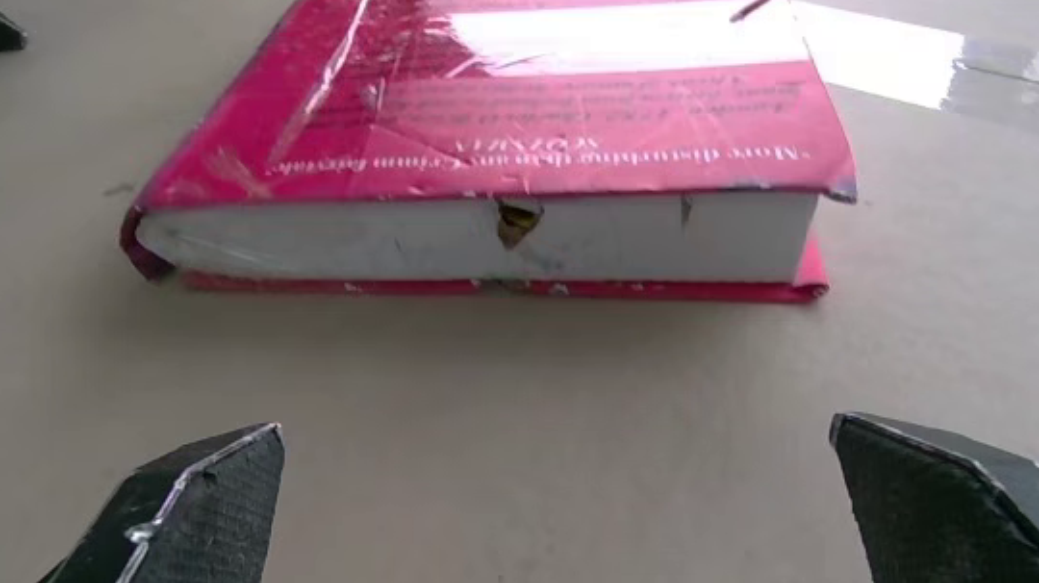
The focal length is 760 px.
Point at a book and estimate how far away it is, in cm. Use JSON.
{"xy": [539, 95], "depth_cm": 18.6}
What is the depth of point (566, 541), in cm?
13.4
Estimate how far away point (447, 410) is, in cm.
15.7
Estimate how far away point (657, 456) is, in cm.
14.6
